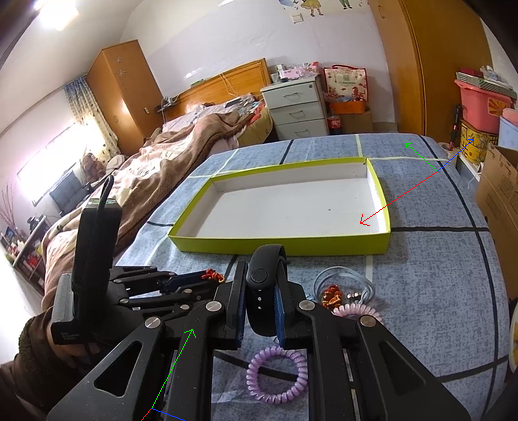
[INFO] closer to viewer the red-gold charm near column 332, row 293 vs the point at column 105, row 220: the point at column 105, row 220
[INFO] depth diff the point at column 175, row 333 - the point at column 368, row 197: -17.4cm
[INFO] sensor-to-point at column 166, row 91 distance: 195.2cm
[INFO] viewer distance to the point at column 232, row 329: 6.5cm
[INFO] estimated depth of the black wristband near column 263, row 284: 9.2cm
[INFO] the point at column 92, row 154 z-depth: 175.4cm
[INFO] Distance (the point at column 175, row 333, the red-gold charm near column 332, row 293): 14.2cm
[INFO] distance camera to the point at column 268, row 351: 13.8cm
